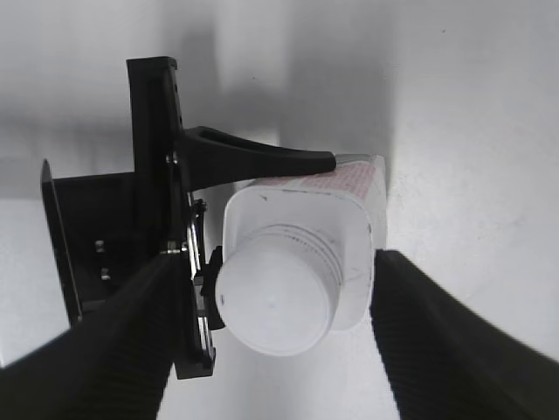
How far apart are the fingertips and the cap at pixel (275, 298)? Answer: 1.3 cm.
